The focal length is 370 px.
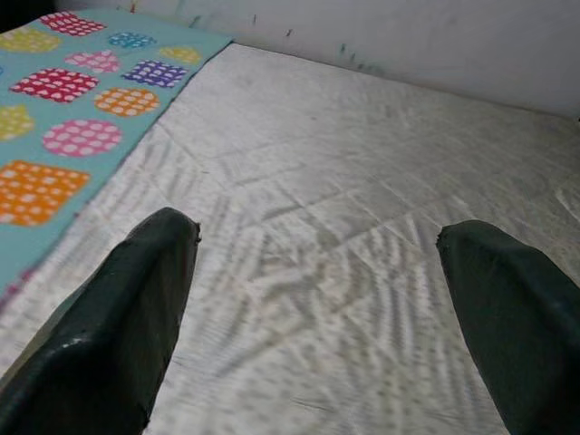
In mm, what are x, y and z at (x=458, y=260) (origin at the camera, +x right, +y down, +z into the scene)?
(42, 11, 94)

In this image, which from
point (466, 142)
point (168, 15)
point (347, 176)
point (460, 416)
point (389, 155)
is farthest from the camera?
point (168, 15)

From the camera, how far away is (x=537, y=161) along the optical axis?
3.181 ft

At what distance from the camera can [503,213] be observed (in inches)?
29.37

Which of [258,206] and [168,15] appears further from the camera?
[168,15]

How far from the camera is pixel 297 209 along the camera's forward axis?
62.7 cm

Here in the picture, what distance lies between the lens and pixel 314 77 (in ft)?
3.666

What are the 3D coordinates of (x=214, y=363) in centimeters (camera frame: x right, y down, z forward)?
(-8.3, 16.0, 40.1)

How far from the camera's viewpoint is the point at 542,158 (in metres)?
0.989

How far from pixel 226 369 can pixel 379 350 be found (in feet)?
0.606

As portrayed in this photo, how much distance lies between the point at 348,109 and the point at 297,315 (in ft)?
2.230

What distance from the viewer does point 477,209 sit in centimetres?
73.7

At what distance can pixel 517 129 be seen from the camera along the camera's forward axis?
111.6cm

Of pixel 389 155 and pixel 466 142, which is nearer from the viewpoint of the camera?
pixel 389 155

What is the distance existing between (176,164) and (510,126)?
100.6 centimetres

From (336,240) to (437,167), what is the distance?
0.390 m

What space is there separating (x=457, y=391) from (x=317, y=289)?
0.663ft

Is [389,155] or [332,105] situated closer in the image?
[389,155]

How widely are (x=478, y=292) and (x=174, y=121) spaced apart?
77.8 cm

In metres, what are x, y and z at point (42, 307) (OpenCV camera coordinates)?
(-0.280, 0.102, 0.414)

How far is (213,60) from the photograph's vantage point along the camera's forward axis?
1069 millimetres

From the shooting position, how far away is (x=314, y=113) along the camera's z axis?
3.032 ft

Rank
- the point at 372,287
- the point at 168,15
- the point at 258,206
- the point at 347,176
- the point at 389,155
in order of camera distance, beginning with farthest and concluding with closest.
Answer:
1. the point at 168,15
2. the point at 389,155
3. the point at 347,176
4. the point at 258,206
5. the point at 372,287
